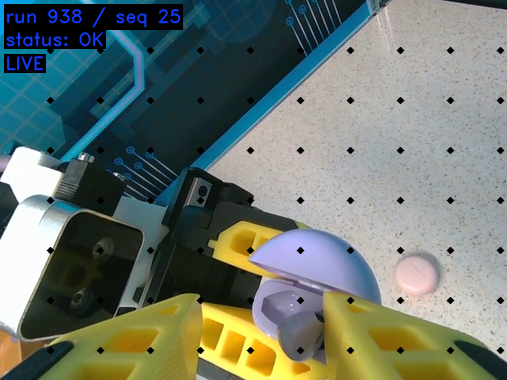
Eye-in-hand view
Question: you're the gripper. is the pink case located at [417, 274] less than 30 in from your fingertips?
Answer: yes

